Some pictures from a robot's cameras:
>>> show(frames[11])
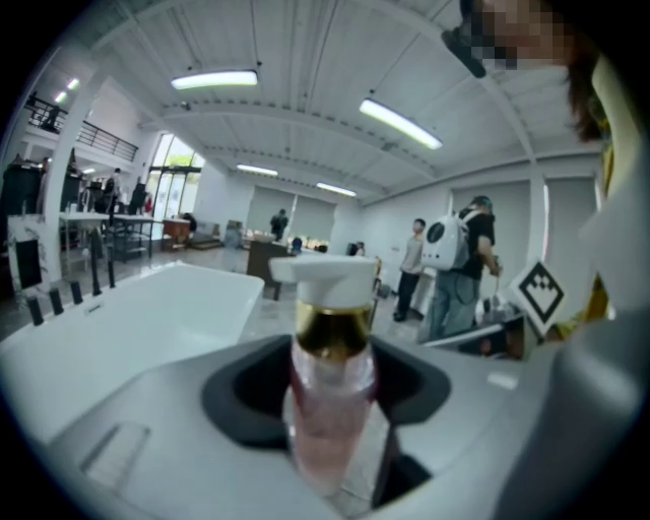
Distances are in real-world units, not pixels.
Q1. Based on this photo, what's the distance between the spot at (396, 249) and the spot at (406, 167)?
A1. Around 6.4 ft.

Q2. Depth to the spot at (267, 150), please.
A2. Around 10.7 ft.

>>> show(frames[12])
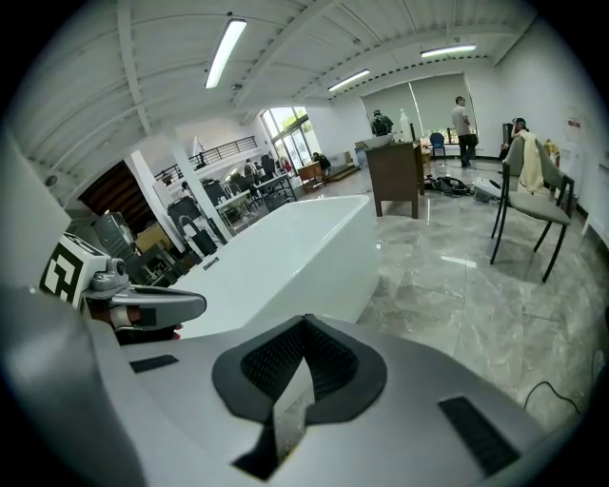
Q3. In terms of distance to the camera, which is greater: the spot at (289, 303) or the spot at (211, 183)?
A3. The spot at (211, 183).

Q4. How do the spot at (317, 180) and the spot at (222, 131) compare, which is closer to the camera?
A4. The spot at (317, 180).

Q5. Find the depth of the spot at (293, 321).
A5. Around 0.3 ft.

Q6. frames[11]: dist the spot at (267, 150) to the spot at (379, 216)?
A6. Around 12.4 ft.

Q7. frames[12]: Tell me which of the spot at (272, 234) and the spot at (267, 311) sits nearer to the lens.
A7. The spot at (267, 311).

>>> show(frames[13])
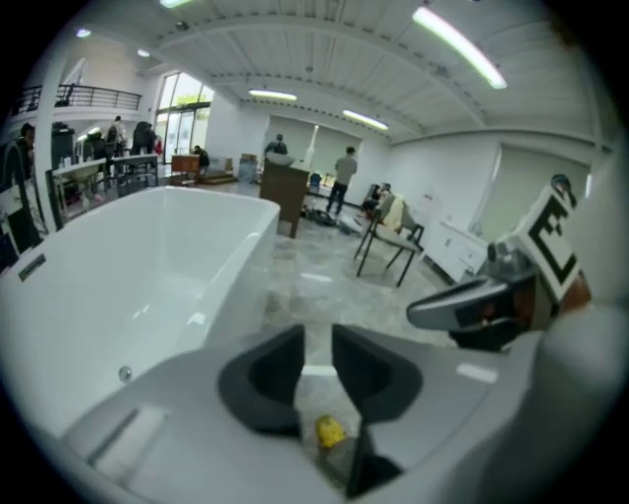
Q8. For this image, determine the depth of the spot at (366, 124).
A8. Around 13.0 ft.

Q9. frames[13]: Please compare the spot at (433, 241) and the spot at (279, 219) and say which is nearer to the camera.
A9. The spot at (279, 219).

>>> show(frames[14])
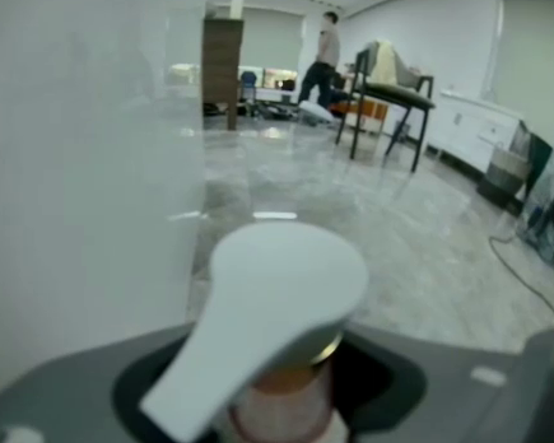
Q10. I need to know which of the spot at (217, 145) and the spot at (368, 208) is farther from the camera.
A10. The spot at (217, 145).

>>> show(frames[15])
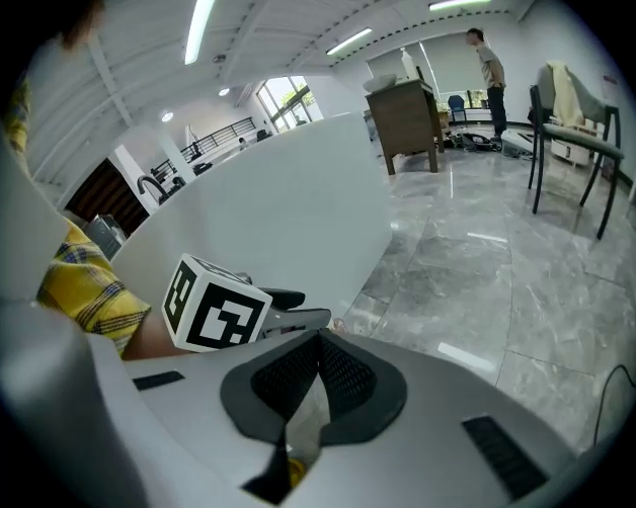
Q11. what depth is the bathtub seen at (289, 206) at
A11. Around 1.0 ft.

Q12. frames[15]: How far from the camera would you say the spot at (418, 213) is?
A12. Around 2.5 ft.

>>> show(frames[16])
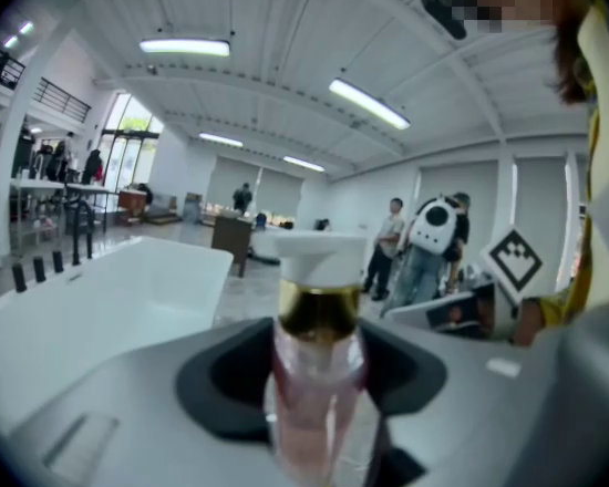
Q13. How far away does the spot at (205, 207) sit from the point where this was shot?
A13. Around 16.9 ft.

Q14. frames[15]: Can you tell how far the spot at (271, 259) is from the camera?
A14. Around 1.0 ft.

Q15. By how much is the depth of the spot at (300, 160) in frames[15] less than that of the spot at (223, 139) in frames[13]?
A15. 12.0 ft.

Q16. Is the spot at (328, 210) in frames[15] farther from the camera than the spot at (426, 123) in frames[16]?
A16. No.

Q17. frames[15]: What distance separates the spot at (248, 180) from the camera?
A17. Around 0.8 ft.

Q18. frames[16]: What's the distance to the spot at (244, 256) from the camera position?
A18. Around 6.8 ft.

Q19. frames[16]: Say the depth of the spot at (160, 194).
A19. Around 14.8 ft.

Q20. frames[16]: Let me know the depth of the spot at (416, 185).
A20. Around 9.1 ft.

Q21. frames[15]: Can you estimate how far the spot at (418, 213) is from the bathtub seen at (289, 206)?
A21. Around 2.6 ft.

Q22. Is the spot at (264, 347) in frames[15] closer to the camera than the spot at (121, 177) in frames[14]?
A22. Yes.

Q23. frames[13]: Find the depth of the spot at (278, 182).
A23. Around 4.5 ft.

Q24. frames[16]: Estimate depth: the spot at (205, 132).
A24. Around 11.6 ft.

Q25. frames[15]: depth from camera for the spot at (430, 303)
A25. Around 1.4 ft.

